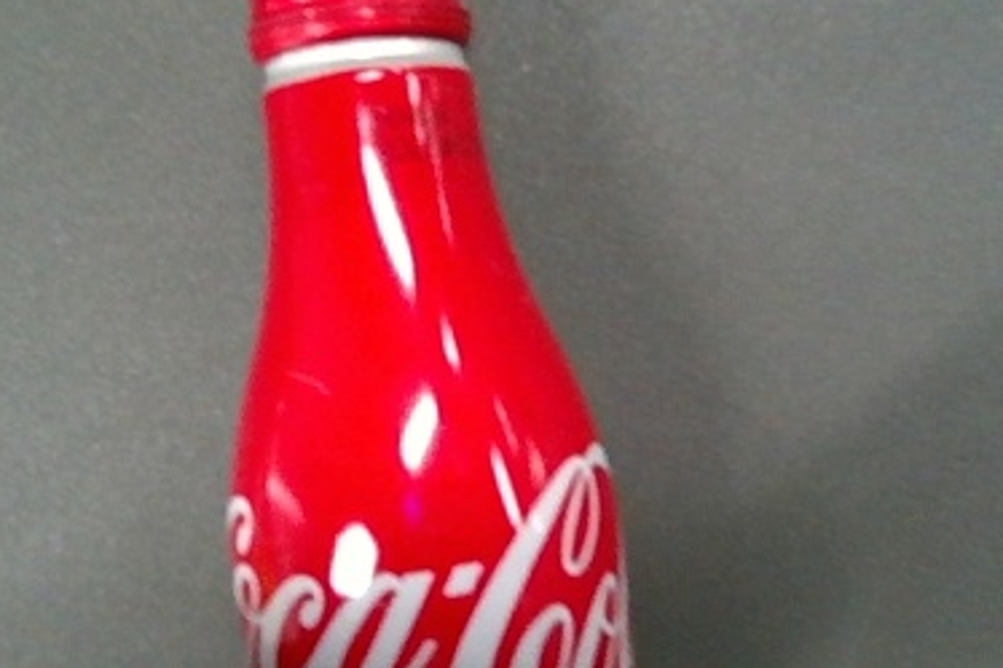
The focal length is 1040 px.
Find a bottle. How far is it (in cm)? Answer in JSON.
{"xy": [419, 513], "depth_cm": 11.5}
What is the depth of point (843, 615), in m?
0.166
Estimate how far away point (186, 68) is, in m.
0.160
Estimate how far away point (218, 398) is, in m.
0.166
